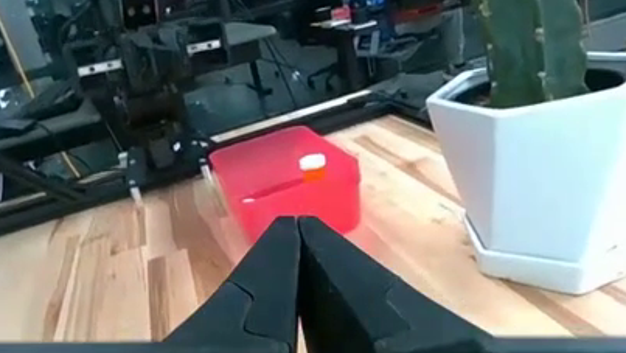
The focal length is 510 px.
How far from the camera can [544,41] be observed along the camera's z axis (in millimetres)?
336

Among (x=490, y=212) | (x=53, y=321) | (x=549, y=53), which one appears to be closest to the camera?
(x=549, y=53)

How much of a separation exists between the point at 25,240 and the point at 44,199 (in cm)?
9.5

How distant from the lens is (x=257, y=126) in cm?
89.6

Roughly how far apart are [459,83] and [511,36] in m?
0.077

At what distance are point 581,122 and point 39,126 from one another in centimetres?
102.8

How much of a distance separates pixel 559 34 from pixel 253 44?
390mm

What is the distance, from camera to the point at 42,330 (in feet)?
1.449

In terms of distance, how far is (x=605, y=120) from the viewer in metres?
0.318

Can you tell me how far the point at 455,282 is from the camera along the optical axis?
40.4 centimetres

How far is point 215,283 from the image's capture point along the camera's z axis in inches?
18.31

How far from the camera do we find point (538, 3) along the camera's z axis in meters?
0.330

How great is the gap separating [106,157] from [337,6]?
2.136 meters

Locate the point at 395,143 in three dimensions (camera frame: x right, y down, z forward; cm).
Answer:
(10.8, -4.5, 69.7)

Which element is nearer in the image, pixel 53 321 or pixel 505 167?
pixel 505 167

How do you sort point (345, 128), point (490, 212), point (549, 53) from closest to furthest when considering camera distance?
point (549, 53), point (490, 212), point (345, 128)

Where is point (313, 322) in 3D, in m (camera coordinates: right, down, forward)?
(0.000, 0.025, 0.088)

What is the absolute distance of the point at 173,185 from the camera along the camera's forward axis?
724 mm

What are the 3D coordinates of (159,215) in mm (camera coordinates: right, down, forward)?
(-199, 50, 636)

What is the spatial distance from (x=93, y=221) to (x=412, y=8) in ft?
6.858

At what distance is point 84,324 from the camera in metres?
0.441

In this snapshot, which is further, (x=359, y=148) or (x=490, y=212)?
(x=359, y=148)

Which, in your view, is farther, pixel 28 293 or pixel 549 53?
pixel 28 293
